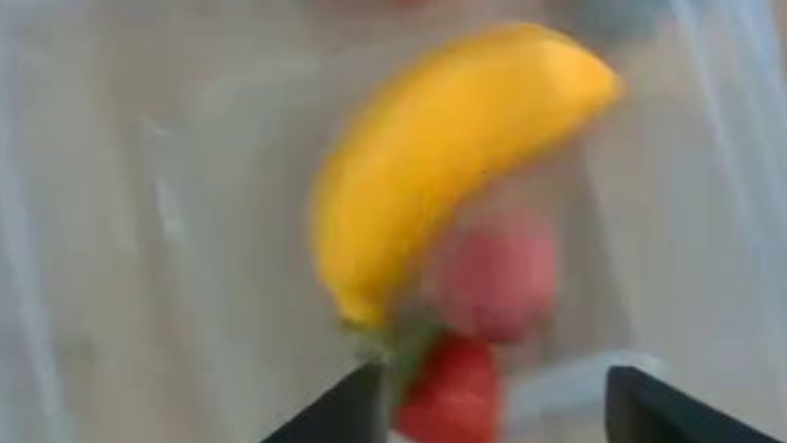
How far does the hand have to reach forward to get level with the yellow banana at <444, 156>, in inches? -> 2.7 inches forward.
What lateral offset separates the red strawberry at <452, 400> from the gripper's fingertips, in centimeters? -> Probably 1.0 centimeters to the left.
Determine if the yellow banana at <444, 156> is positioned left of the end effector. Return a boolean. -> true
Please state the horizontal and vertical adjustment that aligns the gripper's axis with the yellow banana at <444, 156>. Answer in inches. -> It's 0.5 inches to the left and 1.0 inches up.
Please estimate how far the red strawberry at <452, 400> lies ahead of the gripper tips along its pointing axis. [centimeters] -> The red strawberry at <452, 400> is 4.8 centimeters ahead.
